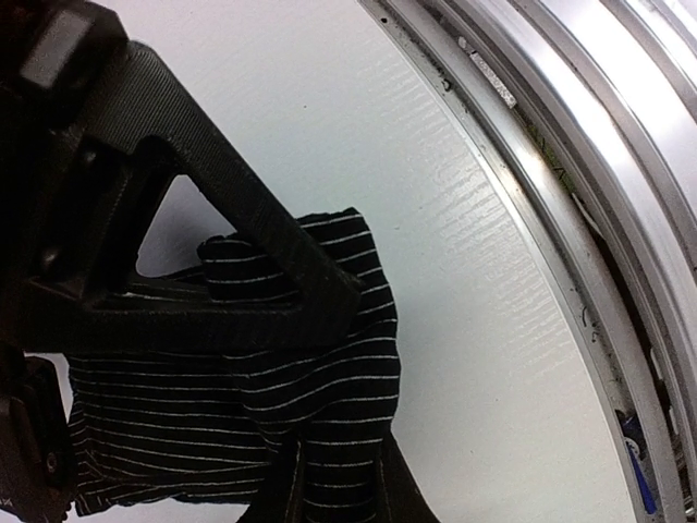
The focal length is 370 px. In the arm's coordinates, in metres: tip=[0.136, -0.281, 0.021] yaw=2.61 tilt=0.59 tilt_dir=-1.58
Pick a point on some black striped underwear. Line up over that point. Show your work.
Black striped underwear: pixel (190, 427)
Going straight down, the gripper lands at: (336, 446)
Gap right in the picture ≈ -0.053 m
Gap up in the picture ≈ -0.005 m, ignoring height (the point only appears above the landing spot because of the viewpoint)
Picture right, in the arm's axes = (cos(yaw), sin(yaw)) = (cos(2.61), sin(2.61)) = (-0.862, 0.507)
Picture up, in the arm's axes = (-sin(yaw), cos(yaw)) = (-0.507, -0.862)
Move = gap right × picture right + gap up × picture up = -0.053 × (-0.862, 0.507) + (-0.005) × (-0.507, -0.862) = (0.048, -0.023) m
Goal = tip + move = (0.136, -0.281) + (0.048, -0.023) = (0.184, -0.304) m
Distance to move = √(0.048² + (-0.023)²) = 0.053 m
Already lined up (within 0.02 m)? 0.053 ≥ 0.02, so no
